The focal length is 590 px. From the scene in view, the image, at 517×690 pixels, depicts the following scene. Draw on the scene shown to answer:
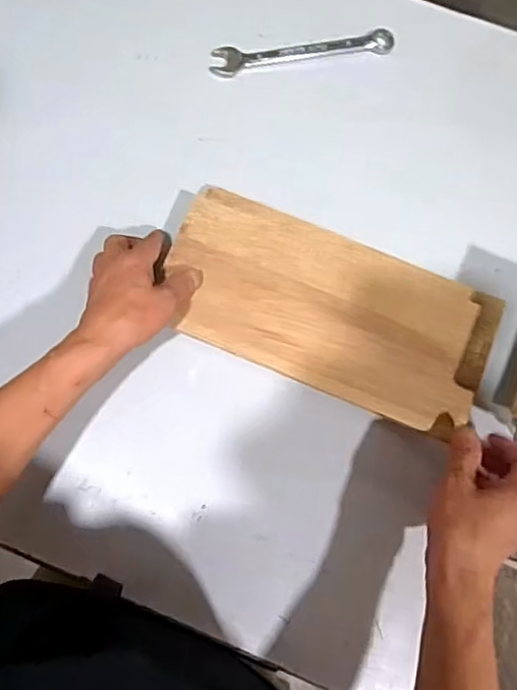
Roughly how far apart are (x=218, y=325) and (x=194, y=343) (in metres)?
0.039

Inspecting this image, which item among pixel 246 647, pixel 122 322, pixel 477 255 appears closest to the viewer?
pixel 122 322

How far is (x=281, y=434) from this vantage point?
577 mm

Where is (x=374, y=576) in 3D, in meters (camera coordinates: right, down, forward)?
(0.100, 0.210, 0.559)

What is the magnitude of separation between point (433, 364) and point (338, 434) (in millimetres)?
106

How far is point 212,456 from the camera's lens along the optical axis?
22.23 inches

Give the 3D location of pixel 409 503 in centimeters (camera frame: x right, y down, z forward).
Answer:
(13.4, 14.7, 57.4)

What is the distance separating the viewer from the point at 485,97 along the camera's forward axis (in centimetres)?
69.3

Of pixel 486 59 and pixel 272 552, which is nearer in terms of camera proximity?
pixel 272 552

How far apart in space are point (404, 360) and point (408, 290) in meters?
0.067

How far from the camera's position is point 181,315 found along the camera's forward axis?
21.48 inches

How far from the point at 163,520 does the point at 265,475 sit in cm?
10.4

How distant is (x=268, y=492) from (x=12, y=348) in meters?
0.294

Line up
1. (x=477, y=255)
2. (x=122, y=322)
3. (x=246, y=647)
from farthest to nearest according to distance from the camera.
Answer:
(x=477, y=255) > (x=246, y=647) > (x=122, y=322)

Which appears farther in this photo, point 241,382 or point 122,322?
point 241,382

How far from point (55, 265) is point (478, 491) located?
45.3cm

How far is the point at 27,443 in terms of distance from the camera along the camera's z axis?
43.5cm

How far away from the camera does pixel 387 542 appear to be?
0.566 metres

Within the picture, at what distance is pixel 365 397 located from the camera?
1.796ft

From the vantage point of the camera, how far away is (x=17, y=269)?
0.592m

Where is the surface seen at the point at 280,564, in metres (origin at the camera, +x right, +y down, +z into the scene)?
(0.016, 0.202, 0.553)

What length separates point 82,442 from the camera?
21.66 inches

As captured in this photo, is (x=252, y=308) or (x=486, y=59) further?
(x=486, y=59)
